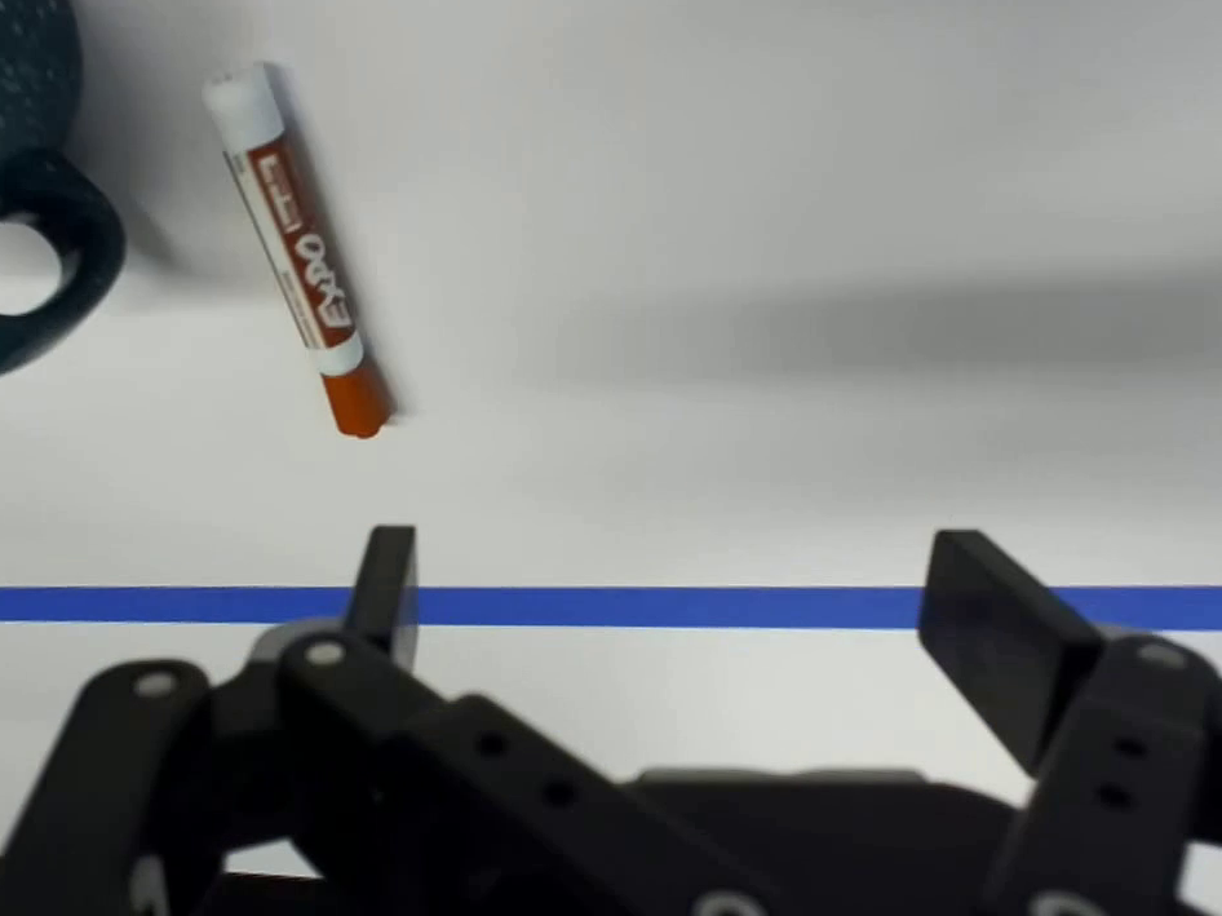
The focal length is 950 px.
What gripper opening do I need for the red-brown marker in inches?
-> 0.7 inches
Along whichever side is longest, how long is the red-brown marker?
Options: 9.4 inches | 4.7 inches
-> 4.7 inches
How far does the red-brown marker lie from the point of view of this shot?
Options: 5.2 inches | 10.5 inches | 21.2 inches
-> 10.5 inches
